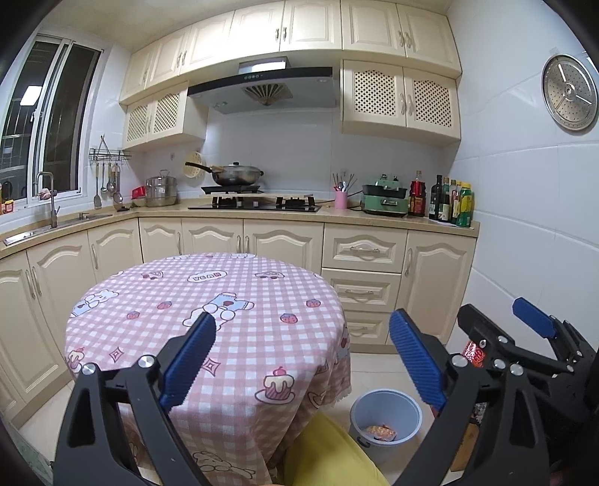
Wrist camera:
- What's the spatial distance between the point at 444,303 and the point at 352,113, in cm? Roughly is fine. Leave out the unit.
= 118
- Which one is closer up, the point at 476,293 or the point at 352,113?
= point at 476,293
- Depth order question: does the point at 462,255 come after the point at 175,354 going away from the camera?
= Yes
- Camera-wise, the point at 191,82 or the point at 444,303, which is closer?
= point at 444,303
